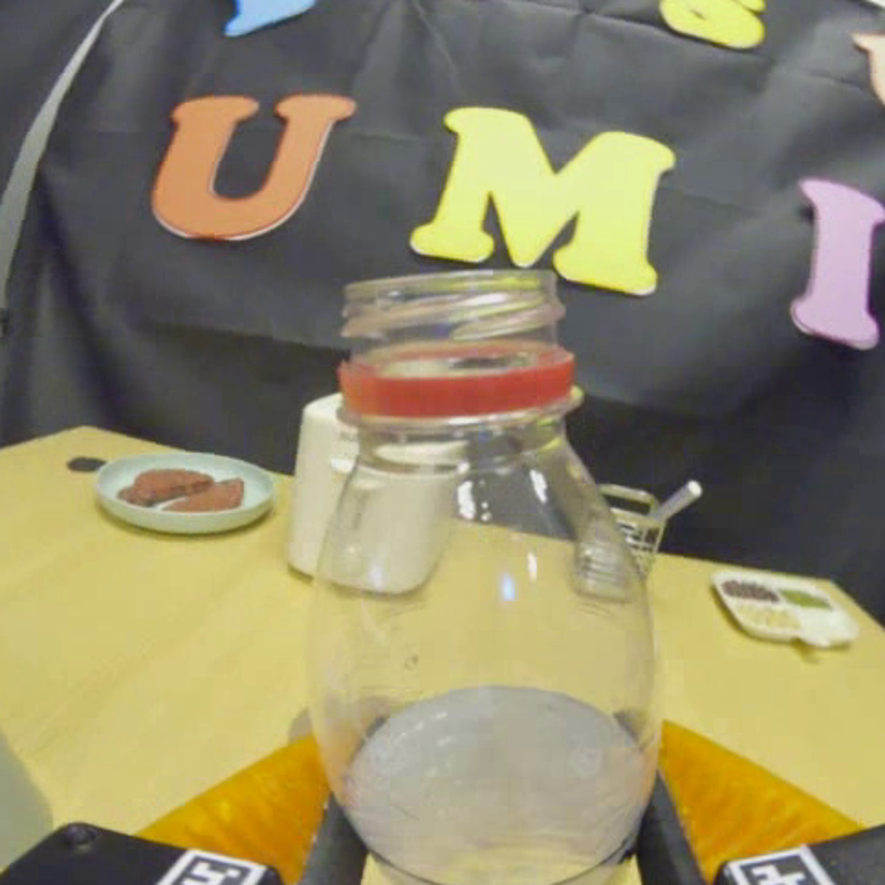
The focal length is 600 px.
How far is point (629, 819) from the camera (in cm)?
9.1
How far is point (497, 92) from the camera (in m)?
0.724
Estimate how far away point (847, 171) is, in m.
0.707
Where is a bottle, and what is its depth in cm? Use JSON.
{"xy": [482, 655], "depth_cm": 8.1}
